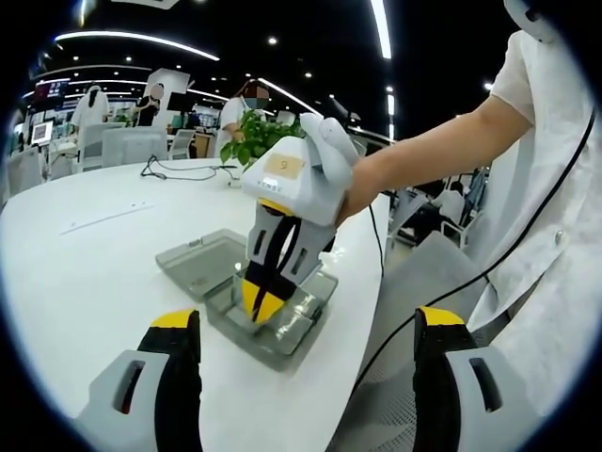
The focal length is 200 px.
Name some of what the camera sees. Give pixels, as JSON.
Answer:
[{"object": "clear plastic box", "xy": [202, 265]}]

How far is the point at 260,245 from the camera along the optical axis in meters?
0.190

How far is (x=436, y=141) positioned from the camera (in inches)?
7.03

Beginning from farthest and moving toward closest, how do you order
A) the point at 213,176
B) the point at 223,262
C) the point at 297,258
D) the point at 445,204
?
1. the point at 445,204
2. the point at 213,176
3. the point at 223,262
4. the point at 297,258

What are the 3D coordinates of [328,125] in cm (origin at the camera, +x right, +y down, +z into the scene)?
(1.4, -6.1, 11.1)

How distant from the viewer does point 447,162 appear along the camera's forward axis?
0.182 metres

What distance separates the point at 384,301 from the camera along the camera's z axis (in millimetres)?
319

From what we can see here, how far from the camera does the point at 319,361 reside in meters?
0.195

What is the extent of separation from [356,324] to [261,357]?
15.1 centimetres

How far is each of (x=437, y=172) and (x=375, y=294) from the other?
248 mm

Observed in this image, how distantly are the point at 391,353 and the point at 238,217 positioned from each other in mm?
452

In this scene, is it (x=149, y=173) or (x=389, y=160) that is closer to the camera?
(x=389, y=160)

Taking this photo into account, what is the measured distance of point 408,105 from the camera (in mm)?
3688

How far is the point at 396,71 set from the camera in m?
2.665

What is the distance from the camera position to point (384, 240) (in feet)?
2.046

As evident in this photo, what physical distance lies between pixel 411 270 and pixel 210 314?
33.5 centimetres

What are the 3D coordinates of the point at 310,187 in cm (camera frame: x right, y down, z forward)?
(0.3, -2.3, 12.0)

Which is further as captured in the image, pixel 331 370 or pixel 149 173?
pixel 149 173
